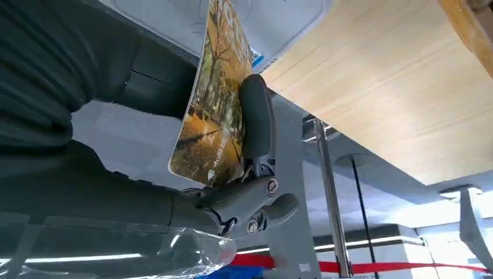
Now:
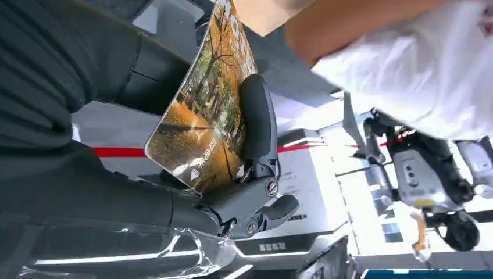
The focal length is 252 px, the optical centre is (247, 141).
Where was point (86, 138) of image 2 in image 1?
hidden
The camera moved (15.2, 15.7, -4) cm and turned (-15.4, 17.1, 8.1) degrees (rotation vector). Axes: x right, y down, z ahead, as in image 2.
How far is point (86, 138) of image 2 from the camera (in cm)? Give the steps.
Match in image 1: hidden, so can't triangulate
Depth by eye ≈ 304.2 cm
